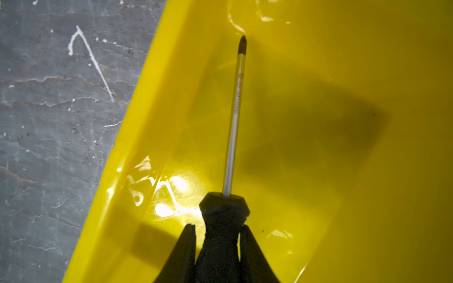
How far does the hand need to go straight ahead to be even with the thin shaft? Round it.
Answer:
6cm
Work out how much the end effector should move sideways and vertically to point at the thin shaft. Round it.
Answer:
right by 1cm, then up by 10cm
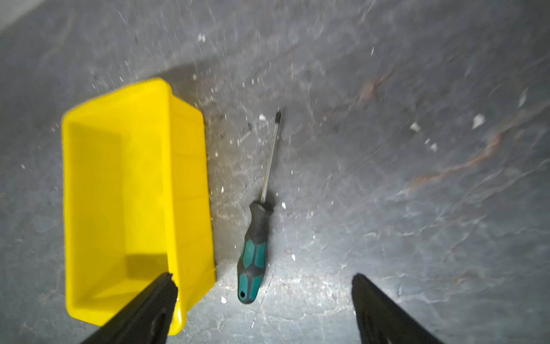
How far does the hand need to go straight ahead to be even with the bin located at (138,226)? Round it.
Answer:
17cm
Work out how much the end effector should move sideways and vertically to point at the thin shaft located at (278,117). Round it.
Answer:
right by 1cm, then up by 4cm
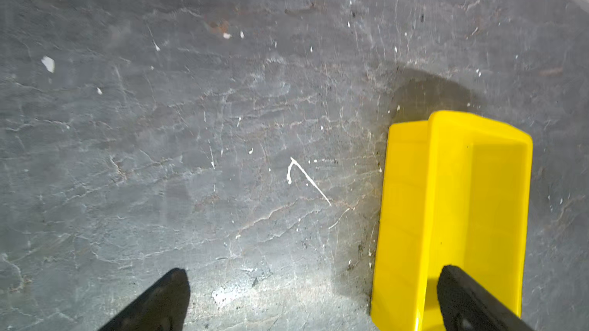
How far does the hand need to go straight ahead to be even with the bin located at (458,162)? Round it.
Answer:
25cm
